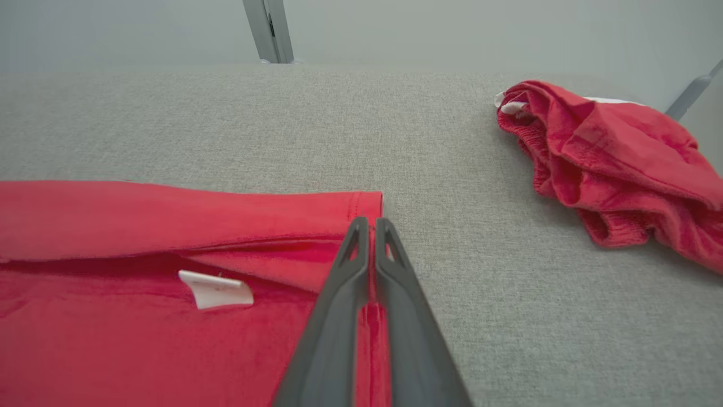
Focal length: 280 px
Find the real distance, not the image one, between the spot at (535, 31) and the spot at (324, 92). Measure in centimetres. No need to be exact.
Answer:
About 53 cm.
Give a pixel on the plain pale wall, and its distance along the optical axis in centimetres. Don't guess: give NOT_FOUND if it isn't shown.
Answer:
(452, 28), 55 cm
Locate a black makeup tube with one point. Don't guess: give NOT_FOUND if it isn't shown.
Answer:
NOT_FOUND
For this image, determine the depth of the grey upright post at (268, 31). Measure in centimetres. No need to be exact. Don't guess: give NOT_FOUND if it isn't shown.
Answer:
About 57 cm.
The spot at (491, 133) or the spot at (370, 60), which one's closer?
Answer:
The spot at (491, 133).
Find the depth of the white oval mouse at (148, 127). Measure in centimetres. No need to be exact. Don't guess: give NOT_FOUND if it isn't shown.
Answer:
NOT_FOUND
